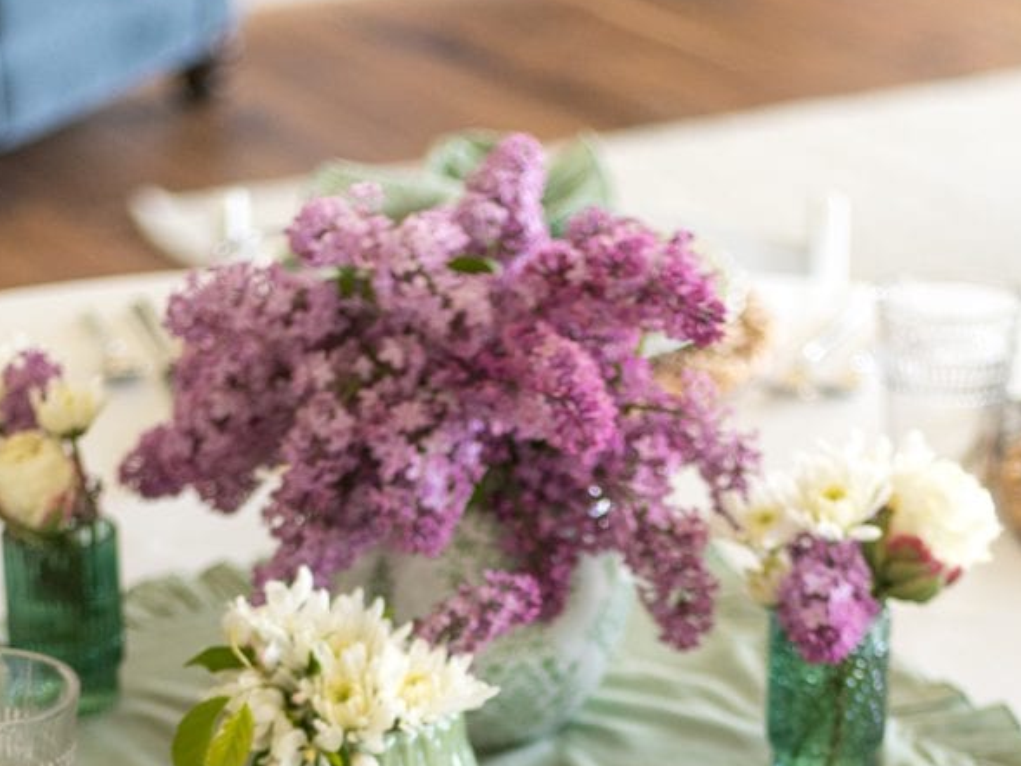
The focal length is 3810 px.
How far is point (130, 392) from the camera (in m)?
2.514
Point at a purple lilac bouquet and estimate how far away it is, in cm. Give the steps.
Location: (461, 397)
Edges: (179, 359), (749, 446)
Size in pixels = sqrt((749 - 179)^2 + (446 - 359)^2) = 577 px
True size: about 28.5 cm
Distance = focal length * true size / size in pixels = 3810 * 28.5 / 577 = 188.2 cm
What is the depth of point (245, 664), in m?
1.797
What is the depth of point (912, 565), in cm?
194.6
